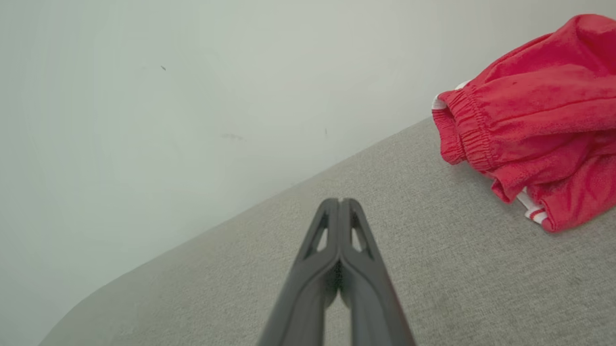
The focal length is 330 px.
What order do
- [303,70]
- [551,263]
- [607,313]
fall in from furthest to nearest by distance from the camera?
[303,70] → [551,263] → [607,313]

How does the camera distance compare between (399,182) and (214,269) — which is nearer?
(399,182)

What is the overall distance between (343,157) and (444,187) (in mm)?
366

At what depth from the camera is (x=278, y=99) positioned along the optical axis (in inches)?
23.19

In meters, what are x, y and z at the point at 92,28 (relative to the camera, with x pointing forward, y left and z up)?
(0.571, 0.355, 0.240)

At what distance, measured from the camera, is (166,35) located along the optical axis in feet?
1.84

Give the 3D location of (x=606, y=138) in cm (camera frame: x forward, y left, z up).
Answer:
(18.1, -18.0, 2.1)

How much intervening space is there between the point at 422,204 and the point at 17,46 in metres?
0.72

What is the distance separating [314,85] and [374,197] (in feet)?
1.03

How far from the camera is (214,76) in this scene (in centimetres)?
58.4

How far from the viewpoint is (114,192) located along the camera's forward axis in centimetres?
73.2

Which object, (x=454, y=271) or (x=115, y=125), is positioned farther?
(x=115, y=125)

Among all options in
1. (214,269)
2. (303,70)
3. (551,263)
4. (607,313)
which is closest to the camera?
(607,313)

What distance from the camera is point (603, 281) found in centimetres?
15.3

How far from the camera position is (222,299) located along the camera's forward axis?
0.33 m

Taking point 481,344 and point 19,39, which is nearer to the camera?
point 481,344

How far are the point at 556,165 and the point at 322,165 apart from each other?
473 mm

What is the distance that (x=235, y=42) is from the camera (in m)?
0.55

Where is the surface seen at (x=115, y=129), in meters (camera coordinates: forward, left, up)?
(0.659, 0.360, 0.082)

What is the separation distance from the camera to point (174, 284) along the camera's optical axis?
0.43 meters

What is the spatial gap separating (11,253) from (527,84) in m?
1.10

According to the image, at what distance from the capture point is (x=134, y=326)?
0.41m

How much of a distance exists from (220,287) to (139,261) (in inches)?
22.31
